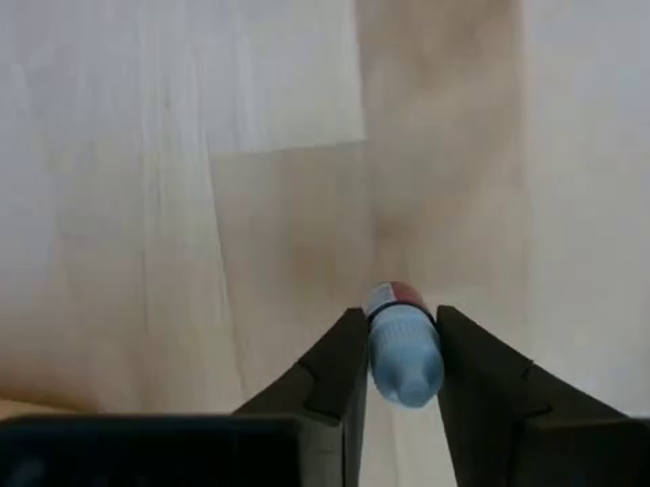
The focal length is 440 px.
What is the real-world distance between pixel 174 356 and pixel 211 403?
0.80 inches

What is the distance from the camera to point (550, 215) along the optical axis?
137mm

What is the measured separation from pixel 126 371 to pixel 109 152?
7.1 centimetres

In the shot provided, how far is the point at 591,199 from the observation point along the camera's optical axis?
5.35 inches

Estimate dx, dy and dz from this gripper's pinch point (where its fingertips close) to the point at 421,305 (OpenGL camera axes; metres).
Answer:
(0.004, 0.006, 0.006)

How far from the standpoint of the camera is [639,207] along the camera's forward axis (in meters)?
0.136

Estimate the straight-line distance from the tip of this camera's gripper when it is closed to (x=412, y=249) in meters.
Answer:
0.038

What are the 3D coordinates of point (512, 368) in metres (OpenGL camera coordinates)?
(0.030, -0.020, -0.068)

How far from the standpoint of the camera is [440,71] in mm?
132

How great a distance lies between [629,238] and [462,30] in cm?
8.7

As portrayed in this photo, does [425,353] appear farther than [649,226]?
No

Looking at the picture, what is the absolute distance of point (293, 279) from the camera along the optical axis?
0.468ft

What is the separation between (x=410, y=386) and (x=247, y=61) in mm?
104

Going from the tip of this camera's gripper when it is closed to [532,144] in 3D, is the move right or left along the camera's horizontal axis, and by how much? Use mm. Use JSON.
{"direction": "right", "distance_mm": 47}

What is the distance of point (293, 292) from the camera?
0.143 metres

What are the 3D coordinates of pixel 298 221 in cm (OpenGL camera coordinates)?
(-0.8, 0.7, -14.0)

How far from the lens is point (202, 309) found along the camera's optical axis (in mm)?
145

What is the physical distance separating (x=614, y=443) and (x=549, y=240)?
0.114m

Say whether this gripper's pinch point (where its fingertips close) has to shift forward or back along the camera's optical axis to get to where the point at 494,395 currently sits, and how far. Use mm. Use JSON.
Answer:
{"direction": "back", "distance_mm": 47}

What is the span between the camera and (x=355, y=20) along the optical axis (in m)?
0.131

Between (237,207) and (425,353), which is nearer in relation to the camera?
(425,353)

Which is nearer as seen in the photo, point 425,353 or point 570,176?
point 425,353

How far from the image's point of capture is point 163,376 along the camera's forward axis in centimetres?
14.8

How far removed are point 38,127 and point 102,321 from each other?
6.2cm

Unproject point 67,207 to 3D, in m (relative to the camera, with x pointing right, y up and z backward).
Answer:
(-0.079, 0.011, -0.141)
